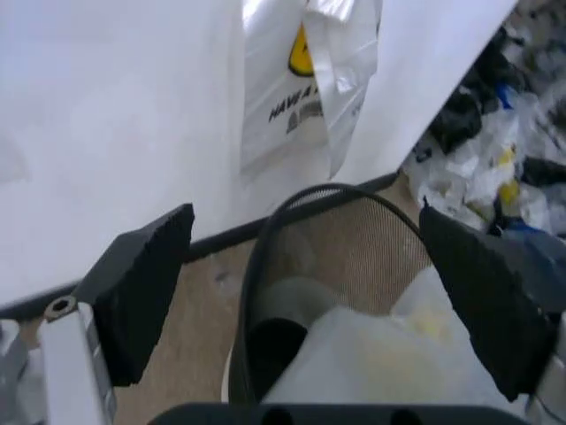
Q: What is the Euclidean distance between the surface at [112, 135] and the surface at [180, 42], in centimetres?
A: 12.7
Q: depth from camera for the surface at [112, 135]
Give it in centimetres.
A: 36.1
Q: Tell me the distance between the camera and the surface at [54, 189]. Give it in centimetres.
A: 37.1
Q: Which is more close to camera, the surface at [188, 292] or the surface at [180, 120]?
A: surface at [180, 120]
